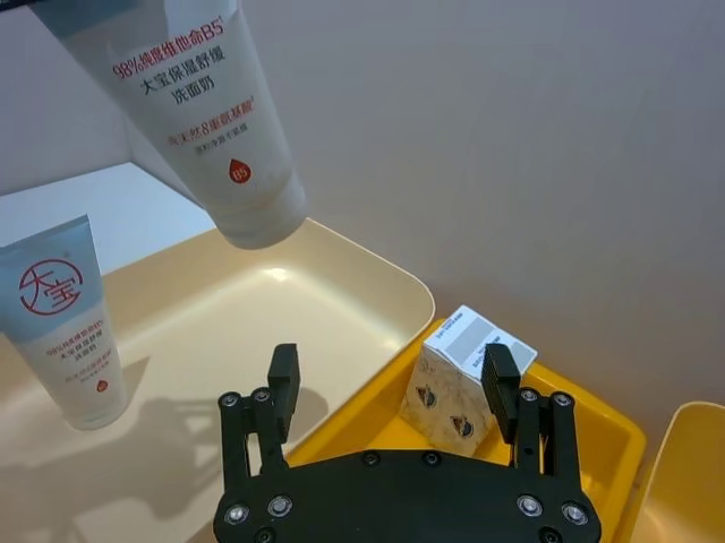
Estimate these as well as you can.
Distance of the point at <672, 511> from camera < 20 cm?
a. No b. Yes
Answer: a.
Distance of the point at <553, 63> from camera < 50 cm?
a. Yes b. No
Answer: a.
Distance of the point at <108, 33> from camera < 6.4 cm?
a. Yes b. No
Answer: b.
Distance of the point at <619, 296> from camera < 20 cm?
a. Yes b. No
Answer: b.
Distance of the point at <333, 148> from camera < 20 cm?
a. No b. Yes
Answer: a.
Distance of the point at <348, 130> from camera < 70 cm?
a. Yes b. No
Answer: a.
